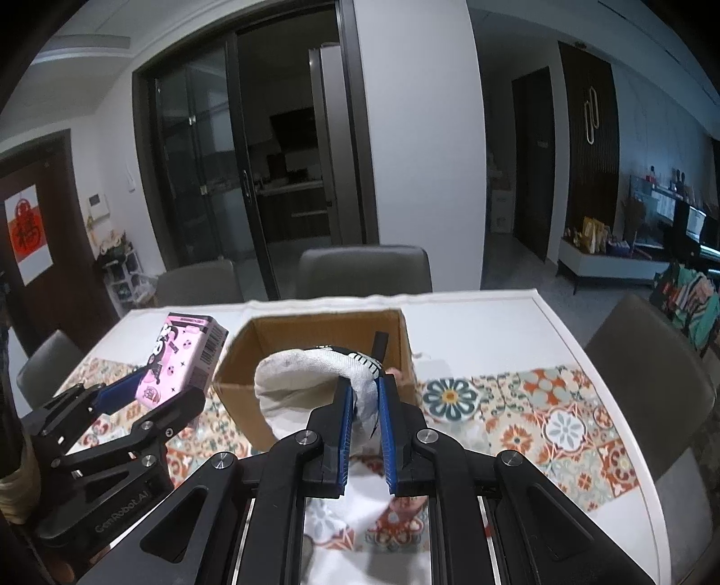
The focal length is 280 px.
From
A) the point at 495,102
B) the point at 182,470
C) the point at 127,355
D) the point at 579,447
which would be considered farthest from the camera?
the point at 495,102

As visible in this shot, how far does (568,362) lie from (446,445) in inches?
20.67

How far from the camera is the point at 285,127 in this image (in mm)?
2864

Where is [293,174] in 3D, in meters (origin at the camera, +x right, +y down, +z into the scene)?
(-0.935, -1.797, 3.288)

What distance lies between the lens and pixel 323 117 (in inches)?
51.60

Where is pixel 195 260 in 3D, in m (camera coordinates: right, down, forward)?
(-1.236, -0.361, 1.750)

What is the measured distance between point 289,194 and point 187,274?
8.985 feet

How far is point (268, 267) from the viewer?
1717mm

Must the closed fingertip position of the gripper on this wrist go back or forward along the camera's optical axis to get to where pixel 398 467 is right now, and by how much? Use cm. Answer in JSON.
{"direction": "back", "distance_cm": 6.3}

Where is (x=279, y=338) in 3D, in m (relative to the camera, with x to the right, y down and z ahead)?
(-0.130, 0.043, 0.410)

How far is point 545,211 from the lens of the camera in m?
2.279

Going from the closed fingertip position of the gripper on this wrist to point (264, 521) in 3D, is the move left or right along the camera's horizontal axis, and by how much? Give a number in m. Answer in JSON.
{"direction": "left", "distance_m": 0.022}

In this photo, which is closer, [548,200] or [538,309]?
[538,309]

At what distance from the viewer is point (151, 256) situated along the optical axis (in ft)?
5.234

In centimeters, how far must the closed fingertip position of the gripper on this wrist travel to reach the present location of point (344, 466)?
5.9

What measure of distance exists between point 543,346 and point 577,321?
162.4 centimetres

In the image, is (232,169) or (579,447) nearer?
(579,447)

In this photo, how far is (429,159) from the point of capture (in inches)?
47.14

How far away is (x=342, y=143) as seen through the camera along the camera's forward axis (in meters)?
1.319

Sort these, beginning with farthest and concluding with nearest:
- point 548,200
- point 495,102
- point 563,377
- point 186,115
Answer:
point 495,102
point 548,200
point 186,115
point 563,377

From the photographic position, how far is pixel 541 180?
2227mm

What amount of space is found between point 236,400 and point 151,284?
1912mm

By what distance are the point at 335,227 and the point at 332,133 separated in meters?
0.595

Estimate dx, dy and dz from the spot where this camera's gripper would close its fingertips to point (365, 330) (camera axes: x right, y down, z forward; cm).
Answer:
(0.1, -0.6, 26.5)

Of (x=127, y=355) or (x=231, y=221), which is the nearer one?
(x=127, y=355)

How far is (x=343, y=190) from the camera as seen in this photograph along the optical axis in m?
1.488

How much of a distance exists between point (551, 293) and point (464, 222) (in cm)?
122.3
